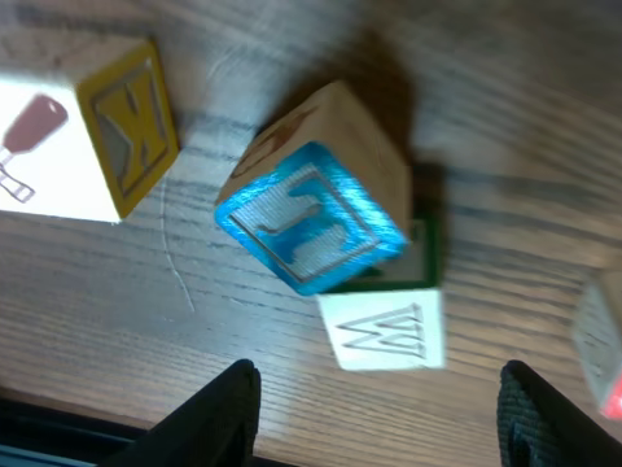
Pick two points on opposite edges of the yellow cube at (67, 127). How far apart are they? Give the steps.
True span ≈ 4.1 cm
Opposite edges: (67, 31), (67, 217)
Apparent span = 217 - 31 = 186 px
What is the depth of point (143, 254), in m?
0.135
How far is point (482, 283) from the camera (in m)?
0.133
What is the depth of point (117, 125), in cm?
8.3
